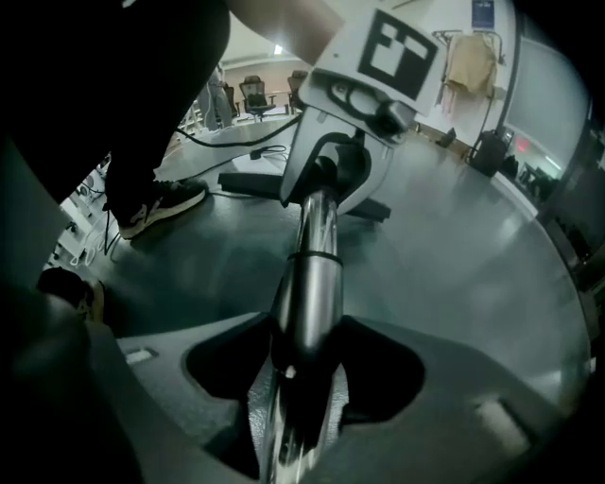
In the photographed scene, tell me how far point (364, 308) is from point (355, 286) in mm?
31

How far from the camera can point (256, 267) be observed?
0.20 m

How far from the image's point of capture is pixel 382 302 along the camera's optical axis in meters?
0.17

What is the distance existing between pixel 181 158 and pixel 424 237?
1.23 metres

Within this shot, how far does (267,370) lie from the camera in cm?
12.9

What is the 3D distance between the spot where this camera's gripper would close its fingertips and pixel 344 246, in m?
0.14

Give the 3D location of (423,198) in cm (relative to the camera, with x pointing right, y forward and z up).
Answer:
(32.2, 30.6, 11.8)

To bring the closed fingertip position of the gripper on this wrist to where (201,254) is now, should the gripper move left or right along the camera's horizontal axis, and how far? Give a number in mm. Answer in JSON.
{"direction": "left", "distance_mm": 172}

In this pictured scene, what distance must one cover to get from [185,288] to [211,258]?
0.213 feet

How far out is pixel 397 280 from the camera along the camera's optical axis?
0.599ft

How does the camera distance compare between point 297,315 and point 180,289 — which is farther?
point 180,289

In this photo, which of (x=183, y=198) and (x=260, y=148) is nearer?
(x=183, y=198)

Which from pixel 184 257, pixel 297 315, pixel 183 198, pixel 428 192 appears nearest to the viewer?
pixel 297 315

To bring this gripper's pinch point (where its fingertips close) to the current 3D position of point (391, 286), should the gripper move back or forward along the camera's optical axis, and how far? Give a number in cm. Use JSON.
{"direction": "forward", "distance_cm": 7.1}

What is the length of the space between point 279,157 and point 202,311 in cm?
48.6

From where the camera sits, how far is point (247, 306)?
169 mm

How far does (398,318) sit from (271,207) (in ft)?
0.94

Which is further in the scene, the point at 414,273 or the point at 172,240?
the point at 172,240

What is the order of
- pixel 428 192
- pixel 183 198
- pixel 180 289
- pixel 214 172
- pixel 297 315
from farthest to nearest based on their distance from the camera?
pixel 214 172, pixel 428 192, pixel 183 198, pixel 180 289, pixel 297 315

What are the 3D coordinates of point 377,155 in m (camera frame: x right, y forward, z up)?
(0.071, 0.115, 0.084)

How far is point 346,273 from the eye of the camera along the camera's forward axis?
0.19 m

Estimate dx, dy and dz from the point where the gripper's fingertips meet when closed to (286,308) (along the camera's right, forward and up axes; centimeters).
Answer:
(-0.4, -2.0, 1.1)

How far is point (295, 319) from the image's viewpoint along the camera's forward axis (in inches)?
3.21

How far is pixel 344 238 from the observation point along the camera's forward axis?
0.23m

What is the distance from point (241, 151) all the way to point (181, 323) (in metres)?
0.66

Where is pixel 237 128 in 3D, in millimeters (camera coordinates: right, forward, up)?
(-702, 1199, 1228)

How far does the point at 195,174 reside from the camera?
0.44m
